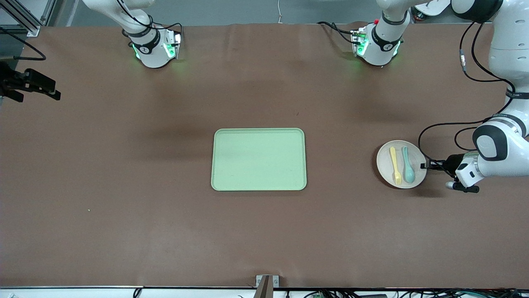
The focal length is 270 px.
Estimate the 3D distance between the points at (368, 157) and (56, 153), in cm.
131.5
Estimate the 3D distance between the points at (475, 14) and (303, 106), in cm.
66.3
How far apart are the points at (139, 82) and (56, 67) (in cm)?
41.8
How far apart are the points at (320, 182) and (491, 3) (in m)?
0.729
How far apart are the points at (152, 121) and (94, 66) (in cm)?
43.8
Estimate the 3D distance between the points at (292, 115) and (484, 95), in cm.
86.9
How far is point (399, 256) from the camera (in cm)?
99.1
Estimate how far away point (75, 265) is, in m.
0.996
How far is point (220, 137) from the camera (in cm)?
117.0
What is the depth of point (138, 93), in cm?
125.7
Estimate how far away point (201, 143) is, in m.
1.166
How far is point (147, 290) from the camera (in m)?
0.974
